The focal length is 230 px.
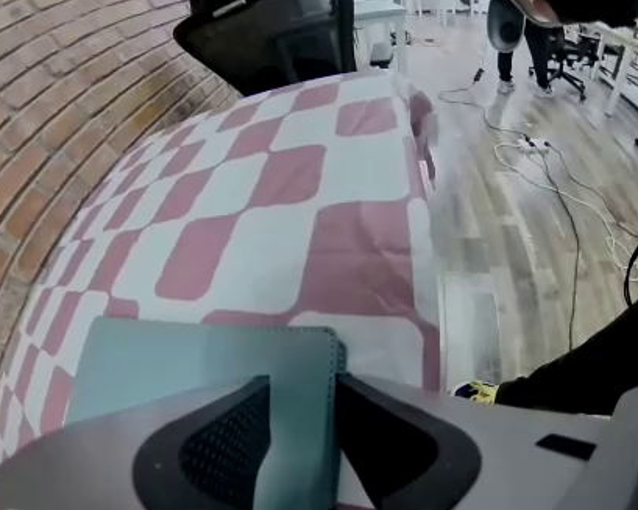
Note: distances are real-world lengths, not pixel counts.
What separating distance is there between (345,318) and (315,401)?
1.77 inches

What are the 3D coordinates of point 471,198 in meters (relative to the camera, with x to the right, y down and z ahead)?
(0.800, -0.295, 1.115)

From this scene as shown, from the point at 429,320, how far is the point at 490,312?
937 mm

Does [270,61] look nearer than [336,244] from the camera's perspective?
No

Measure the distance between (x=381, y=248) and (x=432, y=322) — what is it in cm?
5.3

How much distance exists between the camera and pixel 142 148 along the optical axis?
423 millimetres

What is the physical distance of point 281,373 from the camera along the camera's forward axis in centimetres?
10.6

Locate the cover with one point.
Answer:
(308,484)

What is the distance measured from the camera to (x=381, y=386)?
93mm

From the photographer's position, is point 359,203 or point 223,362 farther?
point 359,203

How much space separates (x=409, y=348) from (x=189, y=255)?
0.178 meters

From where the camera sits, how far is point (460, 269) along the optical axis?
92.6 cm

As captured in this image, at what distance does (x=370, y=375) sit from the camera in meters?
0.106

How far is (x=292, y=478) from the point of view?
3.10 inches

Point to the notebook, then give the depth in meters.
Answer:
(178, 367), 0.119 meters

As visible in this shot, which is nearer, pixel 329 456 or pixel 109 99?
pixel 329 456

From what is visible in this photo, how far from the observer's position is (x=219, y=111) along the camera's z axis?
38.8 centimetres

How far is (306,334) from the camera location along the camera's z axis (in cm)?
11.3

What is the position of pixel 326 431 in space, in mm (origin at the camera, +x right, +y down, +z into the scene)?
(5, 81, 93)
